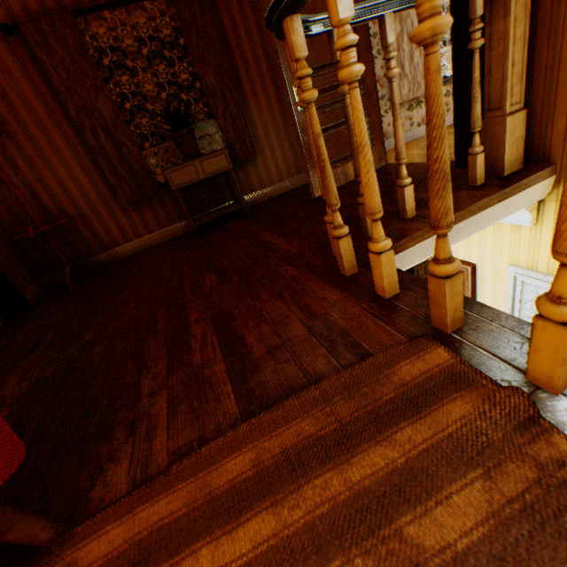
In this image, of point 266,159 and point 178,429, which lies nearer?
point 178,429

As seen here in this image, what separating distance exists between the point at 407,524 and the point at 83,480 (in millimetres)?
1062

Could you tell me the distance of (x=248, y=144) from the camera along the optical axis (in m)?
3.98

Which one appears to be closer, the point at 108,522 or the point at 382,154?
the point at 108,522

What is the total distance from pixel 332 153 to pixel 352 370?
3.15m

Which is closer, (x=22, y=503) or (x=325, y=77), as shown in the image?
(x=22, y=503)

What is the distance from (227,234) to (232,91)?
1.96 metres

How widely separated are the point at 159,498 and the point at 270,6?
1777mm

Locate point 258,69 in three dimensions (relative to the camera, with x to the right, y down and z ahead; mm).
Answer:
(-340, -2879, 3814)

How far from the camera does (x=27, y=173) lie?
10.9 ft

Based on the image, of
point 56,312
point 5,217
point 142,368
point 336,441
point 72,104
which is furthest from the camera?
point 5,217

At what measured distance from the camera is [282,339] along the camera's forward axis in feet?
4.37

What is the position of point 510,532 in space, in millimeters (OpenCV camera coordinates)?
(445, 486, 555)

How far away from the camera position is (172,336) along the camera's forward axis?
1.68 m

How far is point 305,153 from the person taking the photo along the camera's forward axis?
131 inches

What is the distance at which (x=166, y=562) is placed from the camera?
69 centimetres

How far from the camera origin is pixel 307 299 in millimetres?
1571

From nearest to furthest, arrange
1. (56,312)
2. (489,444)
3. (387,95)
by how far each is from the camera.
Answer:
(489,444)
(56,312)
(387,95)

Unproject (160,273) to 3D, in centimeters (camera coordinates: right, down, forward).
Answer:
(-123, -10, 284)

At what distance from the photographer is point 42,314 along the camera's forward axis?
2.89 m

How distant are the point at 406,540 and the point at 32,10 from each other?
497 centimetres

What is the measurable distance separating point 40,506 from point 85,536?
0.31 metres

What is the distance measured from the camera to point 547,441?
66 cm
